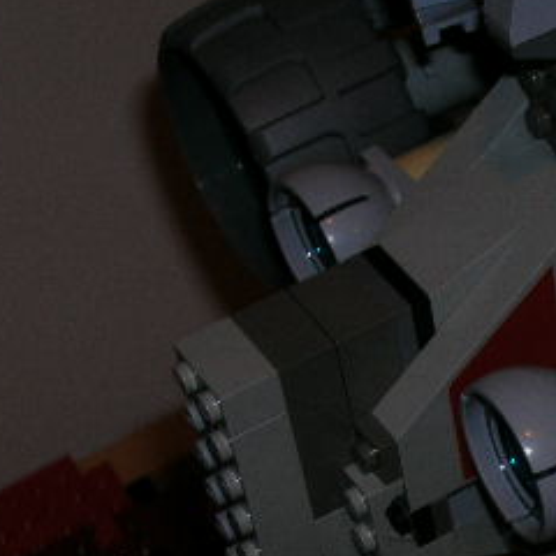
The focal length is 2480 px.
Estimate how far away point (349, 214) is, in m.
0.40
